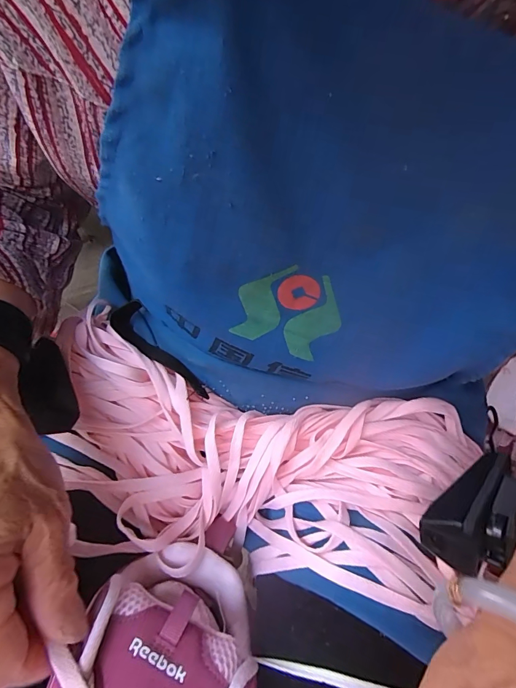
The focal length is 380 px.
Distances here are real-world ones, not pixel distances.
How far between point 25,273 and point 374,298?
0.224 meters

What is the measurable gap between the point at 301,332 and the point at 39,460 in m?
0.161

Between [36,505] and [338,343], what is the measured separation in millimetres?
186

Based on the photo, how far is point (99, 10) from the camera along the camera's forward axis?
6.26 inches

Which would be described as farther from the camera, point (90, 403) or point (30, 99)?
point (90, 403)

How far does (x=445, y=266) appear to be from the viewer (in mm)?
182

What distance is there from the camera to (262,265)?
0.214 metres

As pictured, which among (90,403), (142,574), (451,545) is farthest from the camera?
(90,403)

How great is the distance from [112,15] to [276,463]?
25.5 cm

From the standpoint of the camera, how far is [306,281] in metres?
0.220

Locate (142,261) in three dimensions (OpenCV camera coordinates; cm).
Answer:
(-7.1, -5.1, 23.2)

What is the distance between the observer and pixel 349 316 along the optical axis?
230 millimetres

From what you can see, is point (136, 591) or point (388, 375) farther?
point (388, 375)

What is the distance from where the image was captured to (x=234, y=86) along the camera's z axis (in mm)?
147

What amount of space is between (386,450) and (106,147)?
0.252 metres

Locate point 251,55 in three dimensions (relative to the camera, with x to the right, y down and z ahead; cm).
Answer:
(-0.2, -10.6, 13.8)

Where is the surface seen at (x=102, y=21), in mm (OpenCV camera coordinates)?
(-67, -138, 162)

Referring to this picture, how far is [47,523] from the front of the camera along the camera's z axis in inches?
6.83

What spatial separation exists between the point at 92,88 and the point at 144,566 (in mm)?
276

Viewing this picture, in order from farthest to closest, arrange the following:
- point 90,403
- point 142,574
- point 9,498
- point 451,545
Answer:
1. point 90,403
2. point 142,574
3. point 451,545
4. point 9,498

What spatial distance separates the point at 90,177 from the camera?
0.227 metres

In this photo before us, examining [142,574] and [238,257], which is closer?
[238,257]

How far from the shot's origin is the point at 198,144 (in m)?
0.166
